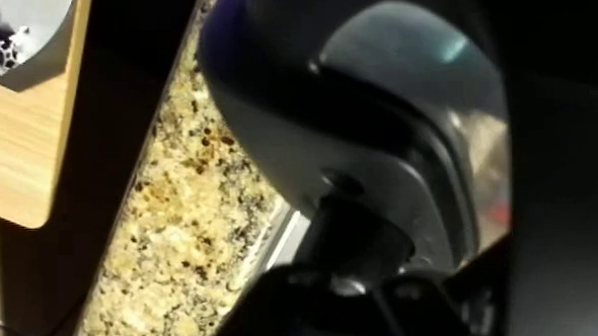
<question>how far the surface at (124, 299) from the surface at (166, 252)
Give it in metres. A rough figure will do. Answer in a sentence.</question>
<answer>Taking depth into account, the surface at (124, 299) and the surface at (166, 252) are 0.06 m apart.</answer>
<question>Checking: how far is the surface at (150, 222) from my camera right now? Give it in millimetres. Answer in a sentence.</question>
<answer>Measured from the camera, the surface at (150, 222) is 503 mm away.</answer>
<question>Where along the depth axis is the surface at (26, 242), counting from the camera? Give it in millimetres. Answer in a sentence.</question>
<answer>Measured from the camera, the surface at (26, 242) is 838 mm away.</answer>
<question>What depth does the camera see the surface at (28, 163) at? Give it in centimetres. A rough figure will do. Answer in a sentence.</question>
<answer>The distance between the lens and the surface at (28, 163) is 66 cm.</answer>
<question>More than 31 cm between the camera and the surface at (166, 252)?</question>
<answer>Yes</answer>
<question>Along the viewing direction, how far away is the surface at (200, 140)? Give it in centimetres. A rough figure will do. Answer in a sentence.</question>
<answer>The z-distance from the camera to the surface at (200, 140) is 46 cm.</answer>
